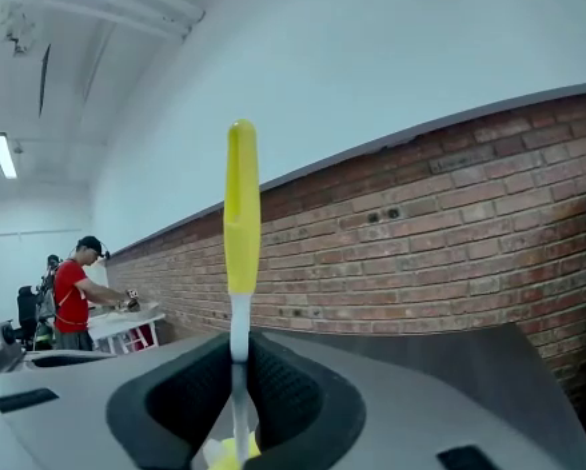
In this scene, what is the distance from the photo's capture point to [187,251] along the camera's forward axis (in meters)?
1.263

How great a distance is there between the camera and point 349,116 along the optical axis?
1.981 feet

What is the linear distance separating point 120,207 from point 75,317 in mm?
1260

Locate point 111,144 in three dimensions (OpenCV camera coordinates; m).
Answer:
(-2.219, -1.168, 1.756)

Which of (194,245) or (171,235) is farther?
(171,235)

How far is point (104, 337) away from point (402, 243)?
1710 millimetres

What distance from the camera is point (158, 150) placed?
1159mm

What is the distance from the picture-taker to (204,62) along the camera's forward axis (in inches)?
34.76

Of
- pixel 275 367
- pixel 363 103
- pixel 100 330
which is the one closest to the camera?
pixel 275 367

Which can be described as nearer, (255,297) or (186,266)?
(255,297)

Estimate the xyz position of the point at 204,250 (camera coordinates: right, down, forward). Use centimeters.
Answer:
(-54.4, 9.8, 116.9)

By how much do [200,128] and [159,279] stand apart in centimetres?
132.8

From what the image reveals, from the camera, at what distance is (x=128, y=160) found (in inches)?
57.09

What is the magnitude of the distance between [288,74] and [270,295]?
97.8cm

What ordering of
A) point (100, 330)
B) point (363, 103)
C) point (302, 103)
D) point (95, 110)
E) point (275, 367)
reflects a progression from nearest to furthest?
point (275, 367)
point (363, 103)
point (302, 103)
point (100, 330)
point (95, 110)

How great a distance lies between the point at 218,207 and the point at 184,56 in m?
1.135

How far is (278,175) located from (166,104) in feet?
3.721

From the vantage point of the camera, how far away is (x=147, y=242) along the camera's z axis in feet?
5.149

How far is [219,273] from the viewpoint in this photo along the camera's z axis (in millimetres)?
1120

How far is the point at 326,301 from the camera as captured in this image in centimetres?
83.5

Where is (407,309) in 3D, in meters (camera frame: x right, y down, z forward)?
(0.424, 0.263, 0.691)

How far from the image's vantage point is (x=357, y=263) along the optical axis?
0.773 m
